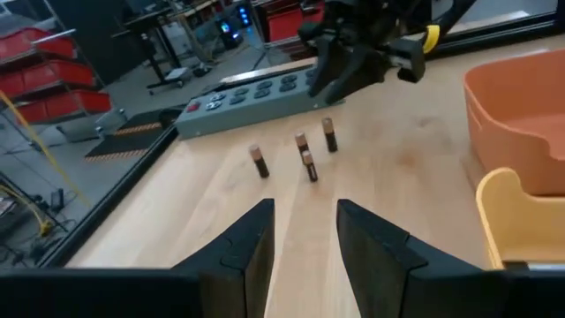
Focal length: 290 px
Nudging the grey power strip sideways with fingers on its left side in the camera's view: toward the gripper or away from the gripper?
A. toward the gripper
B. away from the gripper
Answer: A.
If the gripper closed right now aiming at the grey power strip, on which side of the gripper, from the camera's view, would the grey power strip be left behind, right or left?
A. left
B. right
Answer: A.
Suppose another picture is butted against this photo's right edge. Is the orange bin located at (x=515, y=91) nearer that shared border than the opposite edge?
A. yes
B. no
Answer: A.
